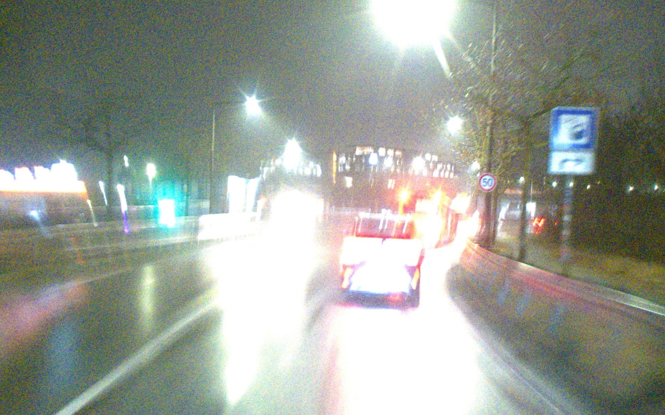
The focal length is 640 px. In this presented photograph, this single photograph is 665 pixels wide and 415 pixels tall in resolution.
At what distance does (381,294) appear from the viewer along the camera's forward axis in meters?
12.3

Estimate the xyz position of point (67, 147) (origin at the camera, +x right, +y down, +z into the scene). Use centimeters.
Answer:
(-1035, -222, 2545)

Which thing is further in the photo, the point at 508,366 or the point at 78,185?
the point at 78,185

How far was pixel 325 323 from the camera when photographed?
9.57m

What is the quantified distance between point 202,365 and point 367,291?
19.6 feet

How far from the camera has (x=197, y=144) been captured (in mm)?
38714

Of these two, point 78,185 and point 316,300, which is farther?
point 78,185

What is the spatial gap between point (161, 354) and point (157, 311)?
9.82 ft

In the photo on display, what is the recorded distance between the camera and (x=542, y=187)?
9.50 metres

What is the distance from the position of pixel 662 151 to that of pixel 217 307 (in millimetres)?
15655

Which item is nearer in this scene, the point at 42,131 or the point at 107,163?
the point at 42,131

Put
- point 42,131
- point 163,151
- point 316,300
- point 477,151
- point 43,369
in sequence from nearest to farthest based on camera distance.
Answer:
point 43,369, point 316,300, point 477,151, point 42,131, point 163,151

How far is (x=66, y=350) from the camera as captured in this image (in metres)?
7.25

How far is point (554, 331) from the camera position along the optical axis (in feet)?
28.1

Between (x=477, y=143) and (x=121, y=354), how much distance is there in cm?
1602

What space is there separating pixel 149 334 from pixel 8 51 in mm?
8210

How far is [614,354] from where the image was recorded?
22.4ft

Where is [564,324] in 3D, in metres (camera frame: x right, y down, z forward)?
(3.26, 1.56, 8.98)

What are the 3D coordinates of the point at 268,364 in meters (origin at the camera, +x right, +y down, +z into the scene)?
(-0.68, 1.61, 6.95)

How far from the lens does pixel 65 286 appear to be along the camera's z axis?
1340 centimetres

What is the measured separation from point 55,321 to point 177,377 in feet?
13.1

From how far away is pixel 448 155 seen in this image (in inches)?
842

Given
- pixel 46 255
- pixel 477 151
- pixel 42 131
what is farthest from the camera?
pixel 42 131
